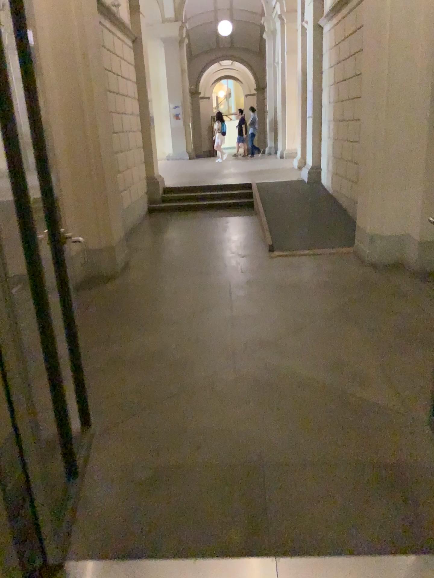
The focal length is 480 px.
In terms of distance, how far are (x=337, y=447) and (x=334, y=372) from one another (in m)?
0.72

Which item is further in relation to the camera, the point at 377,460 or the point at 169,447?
the point at 169,447

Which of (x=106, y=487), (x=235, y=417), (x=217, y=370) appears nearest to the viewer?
(x=106, y=487)

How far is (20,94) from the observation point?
1.69m

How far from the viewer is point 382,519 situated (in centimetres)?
183

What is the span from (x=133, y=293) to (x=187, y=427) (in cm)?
225

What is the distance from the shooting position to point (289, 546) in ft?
5.67

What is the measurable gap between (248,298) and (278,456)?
2161 millimetres

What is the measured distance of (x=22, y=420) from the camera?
5.17 ft

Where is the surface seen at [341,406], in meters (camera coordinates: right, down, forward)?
(0.67, 0.66, 2.56)

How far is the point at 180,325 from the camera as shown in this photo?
12.5ft

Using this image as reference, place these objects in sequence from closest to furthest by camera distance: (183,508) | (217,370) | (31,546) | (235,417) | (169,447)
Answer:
(31,546) < (183,508) < (169,447) < (235,417) < (217,370)

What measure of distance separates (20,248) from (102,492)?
1134 mm

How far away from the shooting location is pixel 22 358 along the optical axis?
1.59 m

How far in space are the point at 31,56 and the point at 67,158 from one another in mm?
2928

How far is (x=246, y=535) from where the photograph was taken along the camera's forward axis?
179 centimetres

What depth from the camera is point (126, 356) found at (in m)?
3.31

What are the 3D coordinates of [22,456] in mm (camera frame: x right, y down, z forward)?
(-640, 575, 1591)

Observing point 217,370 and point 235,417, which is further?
point 217,370

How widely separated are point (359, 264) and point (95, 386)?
10.2ft

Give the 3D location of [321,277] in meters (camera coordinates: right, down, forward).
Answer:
(1.01, -0.05, 4.64)

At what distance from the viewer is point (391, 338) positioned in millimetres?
3312

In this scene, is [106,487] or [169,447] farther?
[169,447]
